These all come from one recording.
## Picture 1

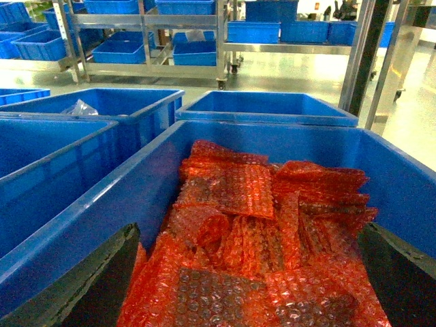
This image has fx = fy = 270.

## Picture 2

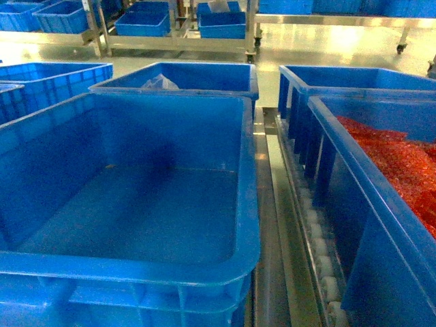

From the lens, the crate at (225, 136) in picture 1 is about 52.6 centimeters away.
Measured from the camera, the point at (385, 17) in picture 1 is 67.1 centimeters away.
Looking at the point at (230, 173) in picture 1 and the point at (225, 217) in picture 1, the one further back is the point at (230, 173) in picture 1.
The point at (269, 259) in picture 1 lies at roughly 30.5 centimeters from the camera.
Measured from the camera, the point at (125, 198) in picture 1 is 28.7 centimeters away.
